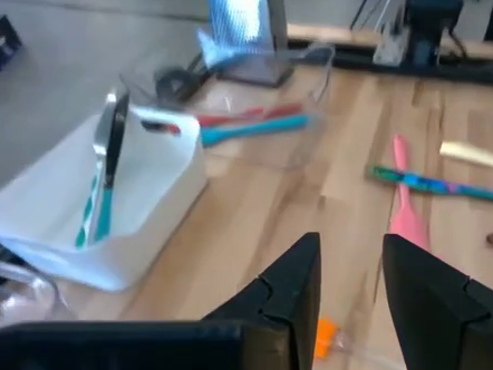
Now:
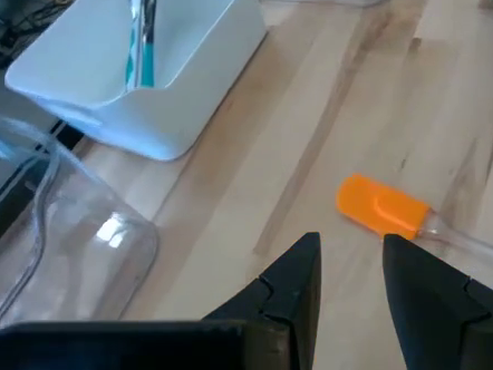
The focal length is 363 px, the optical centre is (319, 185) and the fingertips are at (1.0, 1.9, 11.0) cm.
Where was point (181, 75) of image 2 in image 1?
[145, 222]
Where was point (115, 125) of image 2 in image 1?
[83, 264]
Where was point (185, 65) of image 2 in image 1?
[148, 214]
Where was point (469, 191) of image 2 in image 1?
[363, 311]
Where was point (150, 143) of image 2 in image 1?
[105, 277]
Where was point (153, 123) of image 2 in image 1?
[117, 262]
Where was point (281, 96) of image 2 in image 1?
[220, 237]
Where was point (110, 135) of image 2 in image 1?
[68, 269]
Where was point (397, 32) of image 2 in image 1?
[309, 191]
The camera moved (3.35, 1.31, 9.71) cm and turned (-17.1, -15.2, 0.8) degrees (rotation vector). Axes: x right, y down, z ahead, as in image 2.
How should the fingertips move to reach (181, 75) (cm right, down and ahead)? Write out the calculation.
In image 1: (145, 222)
Lens distortion: small
Without the rotation = (145, 222) rotated by (17.1, 15.2, -0.8) degrees = (251, 115)
Shift in x = 251 - 181 = 70 px
Pixels from centre = 251 - 319 = -68 px
Depth = (focal length * move right - pixels from centre * move ahead) / shift = (363 * 3.35 - (-68) * 9.71) / 70 = (1216.05 - (-660.28)) / 70 = 1876.33 / 70 = 26.8 cm
Right of the camera ≈ -10.4 cm
Down from the camera ≈ -8.2 cm
From the fingertips = (right, down, depth) - fingertips = (-10.4, -8.2, 26.8) - (1.0, 1.9, 11.0) = (-11.4, -10.1, 15.8) cm
Between the fingers? no
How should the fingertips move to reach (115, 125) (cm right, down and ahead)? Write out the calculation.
In image 1: (83, 264)
Lens distortion: small
Without the rotation = (83, 264) rotated by (17.1, 15.2, -0.8) degrees = (206, 153)
Shift in x = 206 - 115 = 91 px
Pixels from centre = 206 - 319 = -113 px
Depth = (focal length * move right - pixels from centre * move ahead) / shift = (363 * 3.35 - (-113) * 9.71) / 91 = (1216.05 - (-1097.23)) / 91 = 2313.28 / 91 = 25.4 cm
Right of the camera ≈ -14.4 cm
Down from the camera ≈ -4.2 cm
From the fingertips = (right, down, depth) - fingertips = (-14.4, -4.2, 25.4) - (1.0, 1.9, 11.0) = (-15.4, -6.1, 14.4) cm
Between the fingers? no
